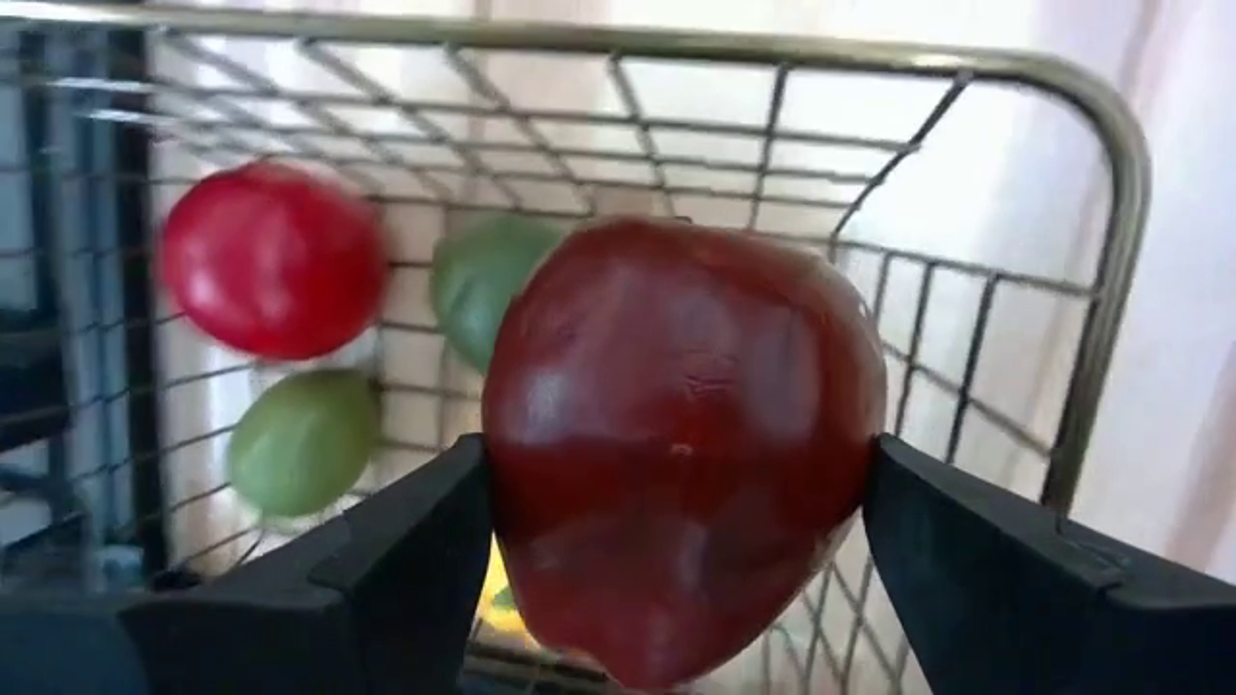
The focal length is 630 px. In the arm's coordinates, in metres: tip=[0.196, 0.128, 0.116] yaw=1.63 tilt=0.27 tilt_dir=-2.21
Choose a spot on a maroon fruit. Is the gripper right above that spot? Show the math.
Maroon fruit: pixel (674, 435)
Spot straight below the gripper: (681, 462)
Offset right in the image ~ 0.002 m
Offset up in the image ~ 0.012 m
Image right, in the arm's axes = (cos(yaw), sin(yaw)) = (cos(1.63), sin(1.63)) = (-0.059, 0.998)
Image up, in the arm's axes = (-sin(yaw), cos(yaw)) = (-0.998, -0.059)
Move = offset right * image right + offset up * image up = 0.002 * (-0.059, 0.998) + 0.012 * (-0.998, -0.059) = (-0.012, 0.001) m
New position = tip + move = (0.196, 0.128) + (-0.012, 0.001) = (0.184, 0.129) m
Length of the move = sqrt((-0.012)**2 + 0.001**2) = 0.012 m
Lined up (within 0.02 m)? 0.012 < 0.02, so yes
